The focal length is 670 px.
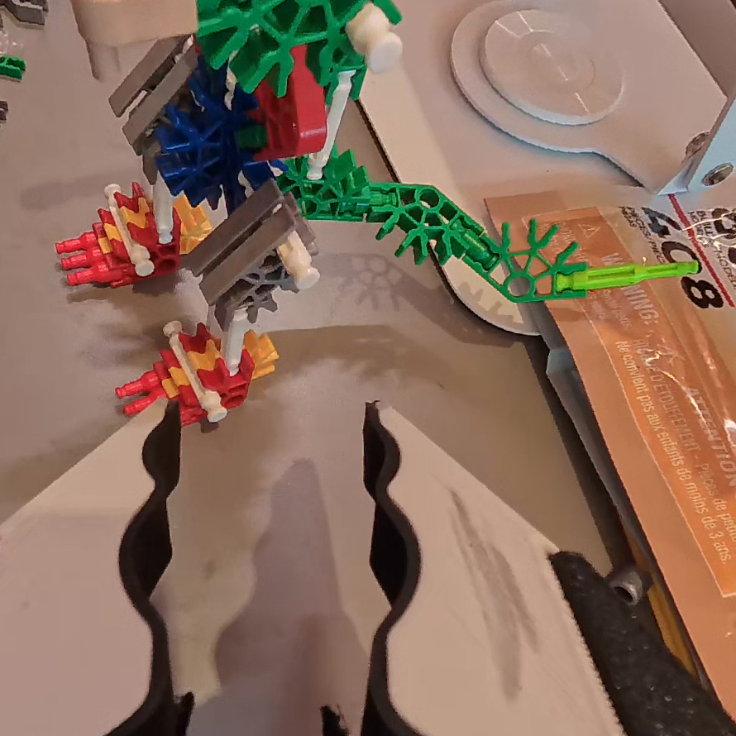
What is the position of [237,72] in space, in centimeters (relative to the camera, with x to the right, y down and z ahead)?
(-2.2, -4.5, 11.2)

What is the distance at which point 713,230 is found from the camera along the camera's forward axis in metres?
0.298

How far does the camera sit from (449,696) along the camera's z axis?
0.228 feet

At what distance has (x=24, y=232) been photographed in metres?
0.221

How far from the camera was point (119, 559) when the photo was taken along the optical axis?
0.276ft

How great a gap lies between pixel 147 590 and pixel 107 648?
0.085ft

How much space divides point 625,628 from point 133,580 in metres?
0.062

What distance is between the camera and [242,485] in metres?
0.197

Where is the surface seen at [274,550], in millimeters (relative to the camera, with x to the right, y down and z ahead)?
(-28, 55, 189)

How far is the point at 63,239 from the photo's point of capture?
0.224 metres

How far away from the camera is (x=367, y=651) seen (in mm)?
182

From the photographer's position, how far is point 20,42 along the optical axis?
10.28 inches

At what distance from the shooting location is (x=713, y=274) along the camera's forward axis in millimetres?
283

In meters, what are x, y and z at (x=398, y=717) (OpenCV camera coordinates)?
(0.003, 0.037, 0.067)
